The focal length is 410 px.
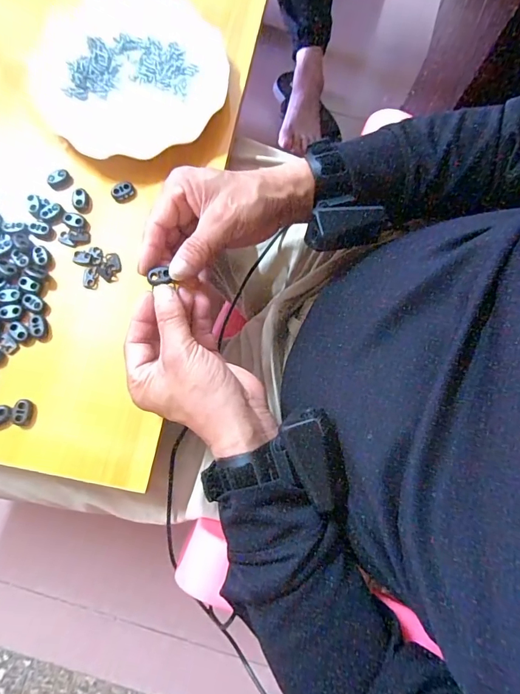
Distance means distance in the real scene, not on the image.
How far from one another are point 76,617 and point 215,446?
2.334 feet

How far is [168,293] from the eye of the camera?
1.047 ft

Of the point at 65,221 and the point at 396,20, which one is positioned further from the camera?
the point at 396,20

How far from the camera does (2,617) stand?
757mm

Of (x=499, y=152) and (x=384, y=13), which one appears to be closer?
(x=499, y=152)

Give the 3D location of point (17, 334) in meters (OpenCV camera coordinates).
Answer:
(-0.211, -0.011, 0.356)

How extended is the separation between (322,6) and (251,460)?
104.2 cm

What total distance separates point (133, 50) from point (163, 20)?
42 mm

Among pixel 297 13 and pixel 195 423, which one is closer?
pixel 195 423

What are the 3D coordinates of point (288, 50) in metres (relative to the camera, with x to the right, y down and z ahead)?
(0.070, -0.735, 1.015)

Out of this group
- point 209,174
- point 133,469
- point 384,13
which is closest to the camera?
point 209,174

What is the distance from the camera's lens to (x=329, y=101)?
1047mm

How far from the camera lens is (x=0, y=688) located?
740mm

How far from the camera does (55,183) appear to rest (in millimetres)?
387

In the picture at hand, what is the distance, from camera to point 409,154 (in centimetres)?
35.6

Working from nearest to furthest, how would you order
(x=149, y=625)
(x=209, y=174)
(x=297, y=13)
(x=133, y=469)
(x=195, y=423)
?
1. (x=195, y=423)
2. (x=209, y=174)
3. (x=133, y=469)
4. (x=149, y=625)
5. (x=297, y=13)

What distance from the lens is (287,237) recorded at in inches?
16.93

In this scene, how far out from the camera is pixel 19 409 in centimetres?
34.3

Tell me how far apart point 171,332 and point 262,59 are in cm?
105.0

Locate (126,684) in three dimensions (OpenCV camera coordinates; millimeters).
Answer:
(-244, 614, 746)

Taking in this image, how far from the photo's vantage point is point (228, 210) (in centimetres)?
31.0

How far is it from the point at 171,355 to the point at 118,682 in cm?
78.1

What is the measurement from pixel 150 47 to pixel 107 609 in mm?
900
